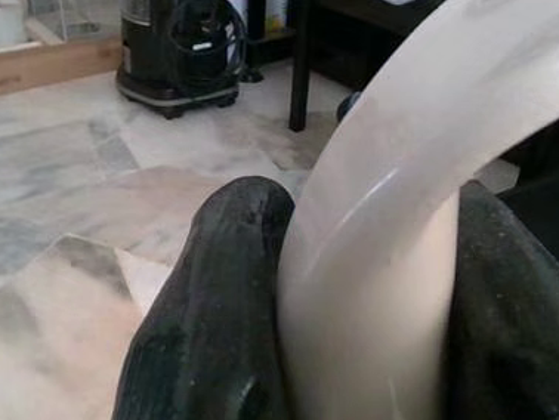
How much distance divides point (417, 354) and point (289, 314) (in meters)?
0.01

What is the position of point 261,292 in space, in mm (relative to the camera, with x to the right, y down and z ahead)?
(-2, 9, 65)

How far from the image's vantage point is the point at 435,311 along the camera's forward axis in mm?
61

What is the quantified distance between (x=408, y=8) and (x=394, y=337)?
3.855 feet

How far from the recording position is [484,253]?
0.07 m

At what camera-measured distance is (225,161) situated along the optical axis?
55.97 inches

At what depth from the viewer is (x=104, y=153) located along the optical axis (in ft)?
4.64

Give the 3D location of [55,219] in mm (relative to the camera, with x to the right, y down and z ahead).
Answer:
(-454, 18, 1200)

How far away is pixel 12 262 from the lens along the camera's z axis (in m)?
1.09

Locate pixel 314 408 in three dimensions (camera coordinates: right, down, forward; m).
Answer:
(0.004, 0.022, 0.068)

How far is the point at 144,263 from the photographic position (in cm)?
112.2

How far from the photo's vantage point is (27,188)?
127.6cm

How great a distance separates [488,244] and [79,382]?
94.1 cm

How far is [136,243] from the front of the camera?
1.16 m

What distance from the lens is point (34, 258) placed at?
1.11 meters
